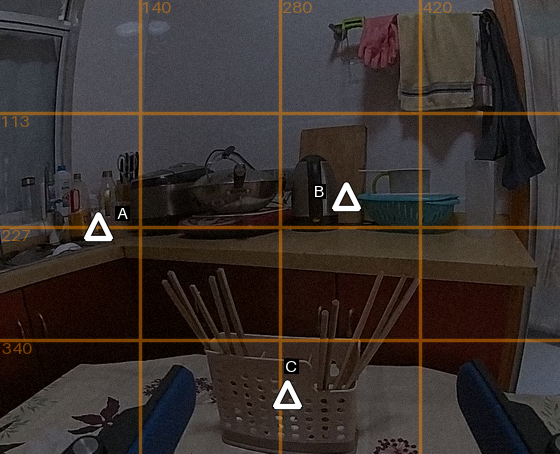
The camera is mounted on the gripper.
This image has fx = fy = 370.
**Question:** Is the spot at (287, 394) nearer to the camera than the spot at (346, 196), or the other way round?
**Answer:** The spot at (287, 394), by the look of it.

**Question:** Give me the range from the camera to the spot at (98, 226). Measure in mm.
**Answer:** Around 1327 mm.

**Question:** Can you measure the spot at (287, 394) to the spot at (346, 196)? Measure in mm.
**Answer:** I'd say 917 mm.

